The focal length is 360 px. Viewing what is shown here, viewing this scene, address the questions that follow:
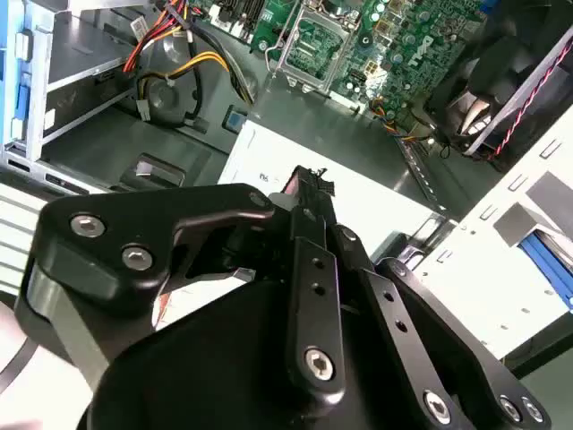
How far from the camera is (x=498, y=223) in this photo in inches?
15.48

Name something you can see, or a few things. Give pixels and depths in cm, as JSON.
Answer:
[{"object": "disk", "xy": [548, 260], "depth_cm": 33.0}]

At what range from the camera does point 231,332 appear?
7.1cm

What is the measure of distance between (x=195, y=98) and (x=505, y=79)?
10.00 inches

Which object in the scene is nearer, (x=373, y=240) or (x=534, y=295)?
(x=373, y=240)

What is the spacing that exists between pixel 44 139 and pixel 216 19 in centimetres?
15.8

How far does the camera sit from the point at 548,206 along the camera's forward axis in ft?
1.066

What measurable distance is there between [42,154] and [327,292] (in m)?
0.243

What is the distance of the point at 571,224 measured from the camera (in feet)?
0.966

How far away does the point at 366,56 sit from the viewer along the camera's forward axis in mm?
299

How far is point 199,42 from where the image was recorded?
310 millimetres

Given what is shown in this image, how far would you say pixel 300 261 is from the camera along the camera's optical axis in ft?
0.291

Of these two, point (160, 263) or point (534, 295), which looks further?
point (534, 295)

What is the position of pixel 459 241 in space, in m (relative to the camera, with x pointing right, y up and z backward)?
(0.106, -0.017, -0.213)

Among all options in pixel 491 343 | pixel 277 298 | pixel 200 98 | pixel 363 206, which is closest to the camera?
pixel 277 298

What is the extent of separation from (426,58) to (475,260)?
0.860 feet

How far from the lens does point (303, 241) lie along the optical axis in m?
0.097

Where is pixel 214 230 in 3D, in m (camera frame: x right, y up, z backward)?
(-0.020, -0.005, -0.101)
